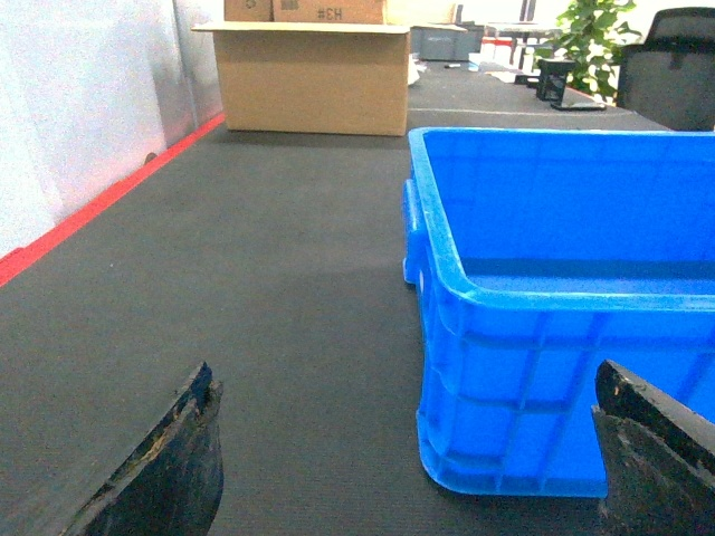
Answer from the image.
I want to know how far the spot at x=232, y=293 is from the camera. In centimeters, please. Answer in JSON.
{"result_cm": 51.2}
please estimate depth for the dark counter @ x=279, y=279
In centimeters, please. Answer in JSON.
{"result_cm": 53.9}
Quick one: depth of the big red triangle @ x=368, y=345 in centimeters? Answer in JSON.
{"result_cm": null}
